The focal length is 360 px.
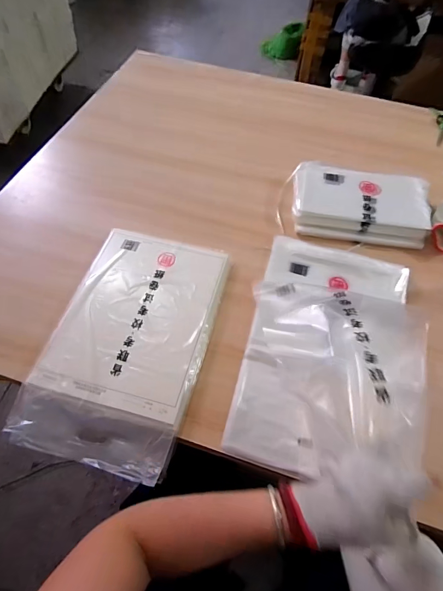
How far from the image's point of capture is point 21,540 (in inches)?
43.46

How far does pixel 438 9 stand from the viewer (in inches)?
85.85

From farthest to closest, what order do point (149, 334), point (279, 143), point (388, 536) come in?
point (279, 143)
point (149, 334)
point (388, 536)

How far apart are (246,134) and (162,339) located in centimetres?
74.4

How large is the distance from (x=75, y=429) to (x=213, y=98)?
37.92 inches

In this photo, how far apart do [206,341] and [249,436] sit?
189 millimetres

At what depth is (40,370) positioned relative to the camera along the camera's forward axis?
594mm

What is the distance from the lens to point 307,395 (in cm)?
48.6

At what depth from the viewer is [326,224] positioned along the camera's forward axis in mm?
840

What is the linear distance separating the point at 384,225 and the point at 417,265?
0.11 m

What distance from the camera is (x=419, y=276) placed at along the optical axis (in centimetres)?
79.3

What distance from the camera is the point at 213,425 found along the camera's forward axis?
0.58 metres

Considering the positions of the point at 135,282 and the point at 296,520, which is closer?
the point at 296,520

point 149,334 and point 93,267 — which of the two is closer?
point 149,334

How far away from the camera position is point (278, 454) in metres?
0.56

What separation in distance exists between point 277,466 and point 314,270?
1.371 ft

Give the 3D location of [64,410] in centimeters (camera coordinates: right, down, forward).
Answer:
(-26.2, 19.3, 57.1)

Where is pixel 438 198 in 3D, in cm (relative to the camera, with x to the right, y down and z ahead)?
(56.1, -24.8, 96.7)

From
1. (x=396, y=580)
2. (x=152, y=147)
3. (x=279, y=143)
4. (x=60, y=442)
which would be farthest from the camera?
(x=279, y=143)

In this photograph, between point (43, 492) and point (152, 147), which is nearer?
point (152, 147)

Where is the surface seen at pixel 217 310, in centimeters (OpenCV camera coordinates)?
(-0.8, 3.1, 71.8)

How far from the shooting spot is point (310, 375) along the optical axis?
0.52 meters

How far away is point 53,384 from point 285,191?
2.254 feet
